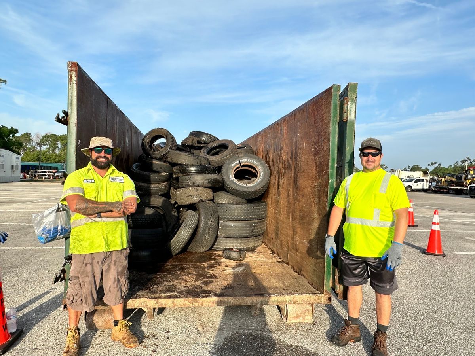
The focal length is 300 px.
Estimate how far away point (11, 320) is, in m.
2.94
